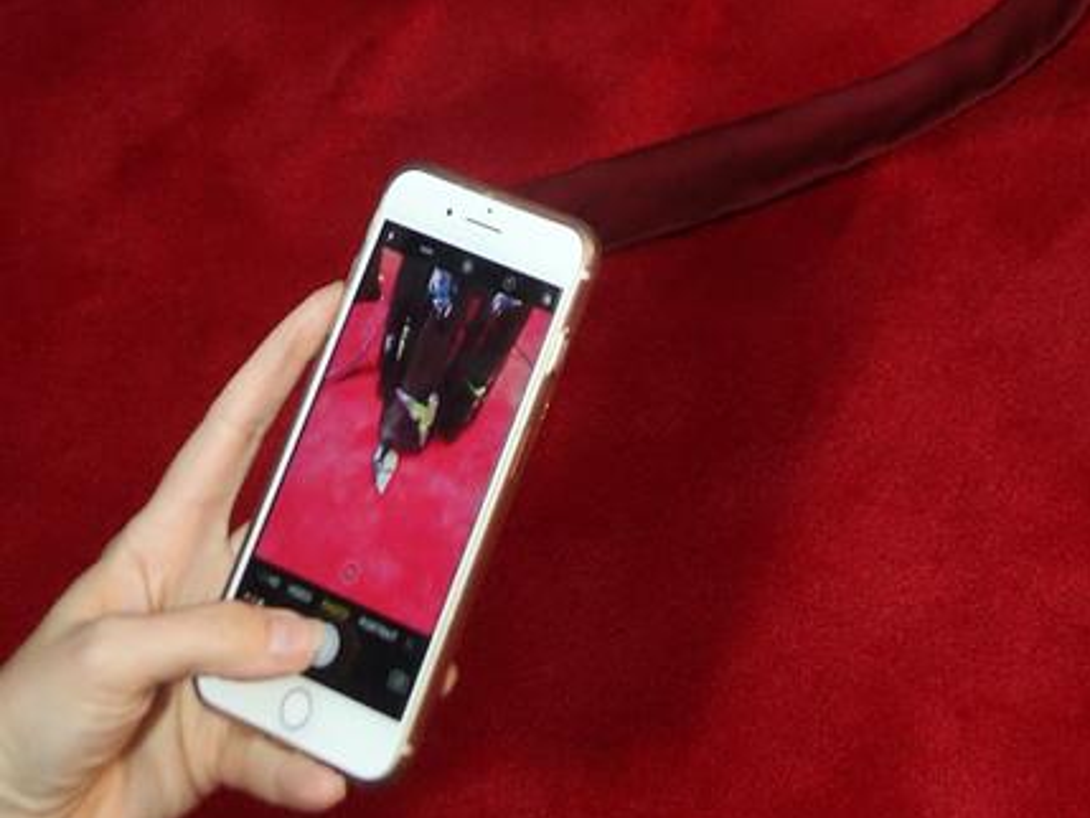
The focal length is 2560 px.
**Say the depth of the surface at (x=649, y=191). In inches, please.**
Looks like 33.6 inches.

**Which lies at a shorter distance from the camera: the surface at (x=933, y=389) or the surface at (x=517, y=351)?**
The closer one is the surface at (x=517, y=351).

**How far away from the viewer does the surface at (x=69, y=737) sit (inches)?**
Around 23.8 inches.

**I'd like the distance from the camera to the white iphone at (x=405, y=461). In inches, please.**
26.5 inches.

**Quick check: how far is the white iphone at (x=405, y=461) from the surface at (x=517, y=351) (inches)?**
roughly 1.6 inches

